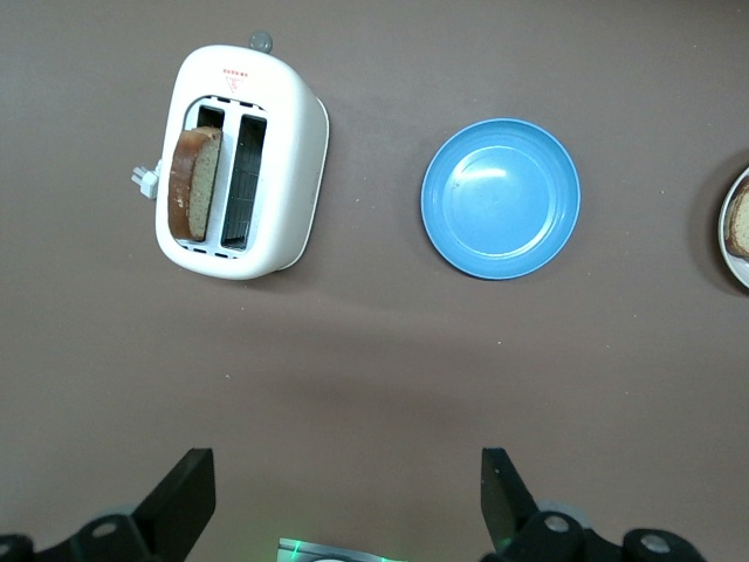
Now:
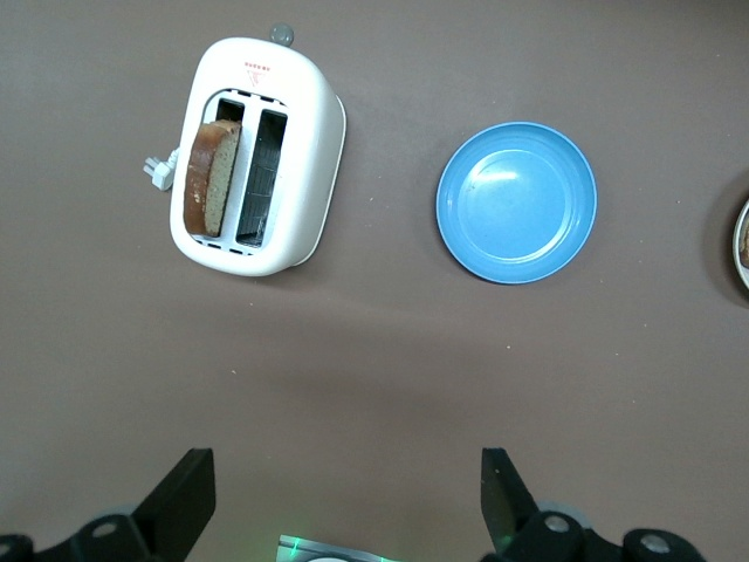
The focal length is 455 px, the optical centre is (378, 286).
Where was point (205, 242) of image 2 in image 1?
[190, 247]
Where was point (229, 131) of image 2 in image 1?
[211, 137]
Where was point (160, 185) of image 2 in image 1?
[149, 194]
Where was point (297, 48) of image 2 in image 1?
[276, 54]
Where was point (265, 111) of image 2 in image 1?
[244, 116]
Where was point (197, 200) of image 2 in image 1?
[180, 205]
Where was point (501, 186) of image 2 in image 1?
[485, 183]
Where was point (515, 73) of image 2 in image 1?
[495, 70]
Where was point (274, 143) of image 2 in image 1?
[257, 148]
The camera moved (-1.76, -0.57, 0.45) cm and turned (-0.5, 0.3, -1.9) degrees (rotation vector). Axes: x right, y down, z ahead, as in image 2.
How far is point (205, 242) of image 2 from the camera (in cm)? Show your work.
Same point in image 1: (190, 247)
Lens distortion: small
Without the rotation = (190, 247) rotated by (0.5, -0.3, 1.9) degrees = (189, 237)
Disparity in x = 189 − 205 = -16 px
Pixels from centre = 189 − 378 = -189 px
Depth = (focal length × move right − pixels from centre × move ahead) / disparity = (455 × (-1.76) − (-189) × 0.45) / (-16) = (-800.8 − (-85.05)) / (-16) = -715.75 / (-16) = 44.7 cm
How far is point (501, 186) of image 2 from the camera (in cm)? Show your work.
Same point in image 1: (485, 183)
Lens distortion: small
Without the rotation = (485, 183) rotated by (0.5, -0.3, 1.9) degrees = (486, 183)
Disparity in x = 486 − 501 = -15 px
Pixels from centre = 486 − 378 = 108 px
Depth = (focal length × move right − pixels from centre × move ahead) / disparity = (455 × (-1.76) − 108 × 0.45) / (-15) = (-800.8 − 48.6) / (-15) = -849.4 / (-15) = 56.6 cm
